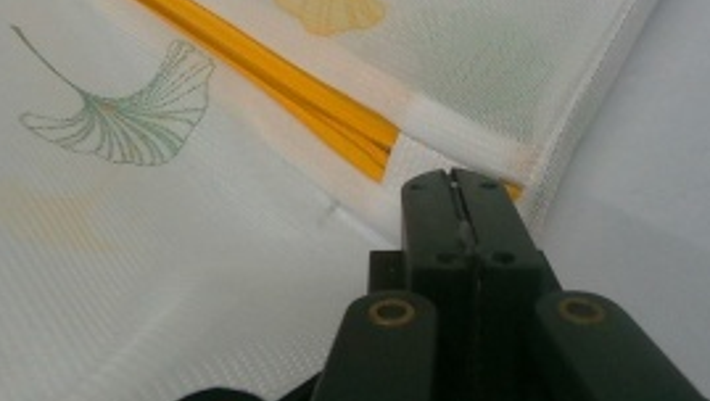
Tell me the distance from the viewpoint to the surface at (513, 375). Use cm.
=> 7.5
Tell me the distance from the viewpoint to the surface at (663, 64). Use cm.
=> 10.1
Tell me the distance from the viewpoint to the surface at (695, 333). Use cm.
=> 9.3
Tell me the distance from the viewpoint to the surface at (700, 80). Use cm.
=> 10.5
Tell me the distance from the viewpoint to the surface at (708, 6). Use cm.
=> 10.8
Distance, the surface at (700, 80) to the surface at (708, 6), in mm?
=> 17
